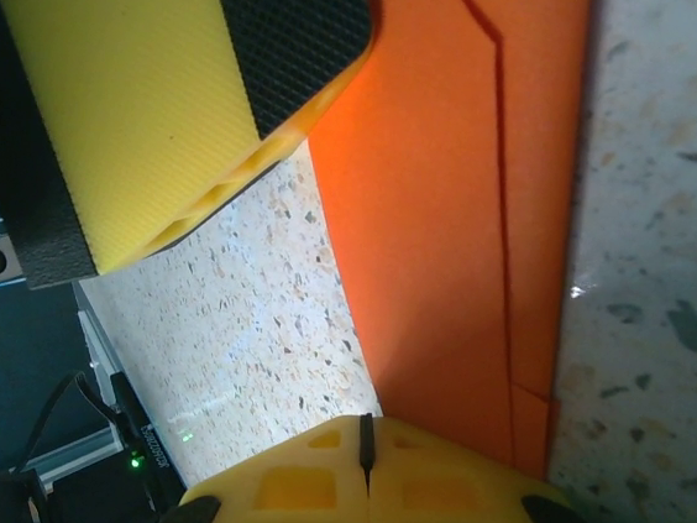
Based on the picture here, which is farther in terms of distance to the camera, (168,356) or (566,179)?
(168,356)

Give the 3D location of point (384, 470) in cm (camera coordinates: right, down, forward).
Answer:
(0.5, 3.0, 6.8)

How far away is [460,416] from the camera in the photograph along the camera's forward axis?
0.241 ft

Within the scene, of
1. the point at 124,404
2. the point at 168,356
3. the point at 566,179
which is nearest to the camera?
the point at 566,179

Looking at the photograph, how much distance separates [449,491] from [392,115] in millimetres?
53

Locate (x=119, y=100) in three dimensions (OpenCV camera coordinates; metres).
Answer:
(-0.035, -0.024, 0.074)

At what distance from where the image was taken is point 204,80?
0.070m

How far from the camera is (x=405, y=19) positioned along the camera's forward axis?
6.0 cm

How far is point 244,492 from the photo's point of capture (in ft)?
0.208

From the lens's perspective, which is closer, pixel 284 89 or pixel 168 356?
pixel 284 89

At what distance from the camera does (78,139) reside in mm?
78

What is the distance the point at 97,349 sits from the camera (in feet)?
1.726

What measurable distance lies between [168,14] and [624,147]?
62 mm

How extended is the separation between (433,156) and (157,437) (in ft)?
1.178

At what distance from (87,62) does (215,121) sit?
0.023 m

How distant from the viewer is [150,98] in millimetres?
73

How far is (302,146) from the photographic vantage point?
0.092m

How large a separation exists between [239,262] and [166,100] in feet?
0.221

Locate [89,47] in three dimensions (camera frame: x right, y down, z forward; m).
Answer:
(-0.039, -0.032, 0.073)

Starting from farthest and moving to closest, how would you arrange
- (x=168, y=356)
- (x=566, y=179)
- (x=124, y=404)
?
1. (x=124, y=404)
2. (x=168, y=356)
3. (x=566, y=179)

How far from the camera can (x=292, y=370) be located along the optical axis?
12.5 cm

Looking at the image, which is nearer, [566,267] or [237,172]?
[566,267]
